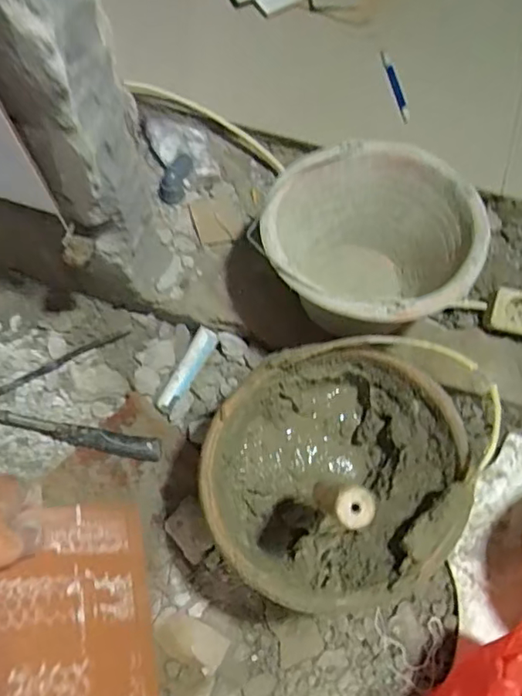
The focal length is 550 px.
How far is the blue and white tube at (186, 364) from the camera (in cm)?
79.1
